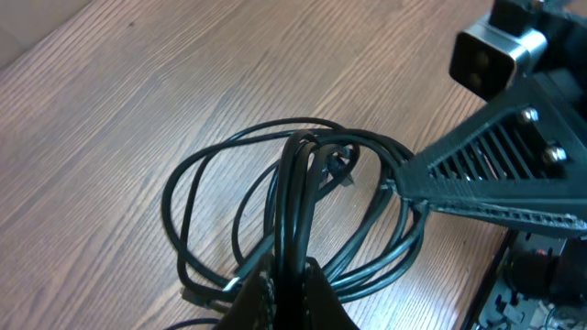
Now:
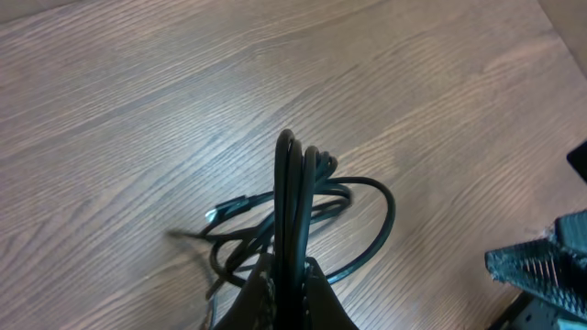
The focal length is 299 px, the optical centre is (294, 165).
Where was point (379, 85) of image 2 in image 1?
[297, 62]
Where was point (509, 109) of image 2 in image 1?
[442, 33]
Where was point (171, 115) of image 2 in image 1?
[96, 173]
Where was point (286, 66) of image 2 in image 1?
[195, 81]
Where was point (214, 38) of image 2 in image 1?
[112, 82]
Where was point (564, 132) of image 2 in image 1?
hidden
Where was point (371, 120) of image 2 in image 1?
[300, 100]
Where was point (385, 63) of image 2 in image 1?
[296, 38]
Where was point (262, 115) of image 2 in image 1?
[187, 139]
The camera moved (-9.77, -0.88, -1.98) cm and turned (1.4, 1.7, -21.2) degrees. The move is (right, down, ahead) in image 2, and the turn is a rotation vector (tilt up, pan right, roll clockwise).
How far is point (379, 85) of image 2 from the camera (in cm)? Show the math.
Same point in image 1: (297, 62)
Lens distortion: small
Corrected for the turn = (297, 62) rotated by (-1.4, -1.7, 21.2) degrees = (324, 76)
Parallax in x = 324 - 379 = -55 px
Pixels from centre = 324 - 294 = 30 px
Depth = (focal length * move right - pixels from centre * move ahead) / parallax = (299 * (-9.77) - 30 * (-1.98)) / (-55) = (-2921.23 - (-59.4)) / (-55) = -2861.83 / (-55) = 52.0 cm
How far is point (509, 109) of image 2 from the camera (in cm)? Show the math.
Same point in image 1: (442, 33)
Lens distortion: small
Corrected for the turn = (442, 33) rotated by (-1.4, -1.7, 21.2) degrees = (465, 103)
Parallax in x = 465 - 509 = -44 px
Pixels from centre = 465 - 294 = 171 px
Depth = (focal length * move right - pixels from centre * move ahead) / parallax = (299 * (-9.77) - 171 * (-1.98)) / (-44) = (-2921.23 - (-338.58)) / (-44) = -2582.65 / (-44) = 58.7 cm
